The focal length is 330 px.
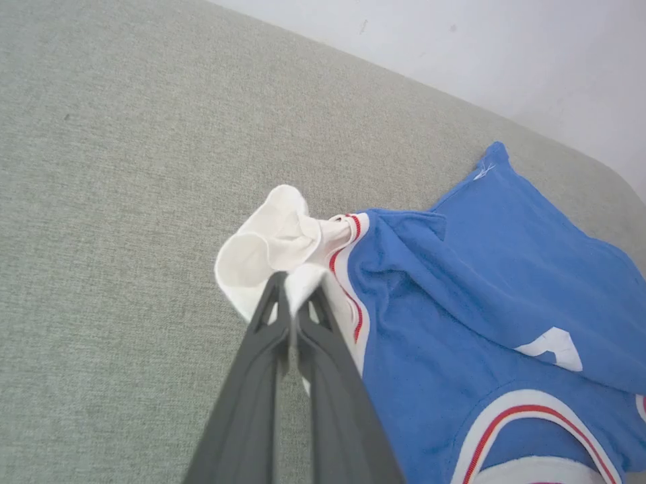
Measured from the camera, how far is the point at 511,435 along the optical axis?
22.5cm

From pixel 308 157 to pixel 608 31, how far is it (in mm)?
583

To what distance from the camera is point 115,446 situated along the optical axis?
142mm

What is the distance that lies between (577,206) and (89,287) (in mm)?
471

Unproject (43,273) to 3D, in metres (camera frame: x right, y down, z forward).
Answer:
(-0.134, 0.015, 0.151)

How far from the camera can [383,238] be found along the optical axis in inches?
8.18

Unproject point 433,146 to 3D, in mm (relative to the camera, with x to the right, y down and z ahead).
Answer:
(108, -94, 331)

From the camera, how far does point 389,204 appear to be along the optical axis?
0.26m

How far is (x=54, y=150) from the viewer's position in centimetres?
17.8

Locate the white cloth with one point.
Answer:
[272,242]

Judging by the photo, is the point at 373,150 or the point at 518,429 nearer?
the point at 518,429

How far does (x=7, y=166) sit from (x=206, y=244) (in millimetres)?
114

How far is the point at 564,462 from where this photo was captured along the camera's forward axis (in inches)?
9.28

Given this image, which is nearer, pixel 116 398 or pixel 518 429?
pixel 116 398

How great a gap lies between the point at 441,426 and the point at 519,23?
571 mm

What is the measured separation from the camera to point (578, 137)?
0.71 m

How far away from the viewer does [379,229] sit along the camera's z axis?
8.22 inches
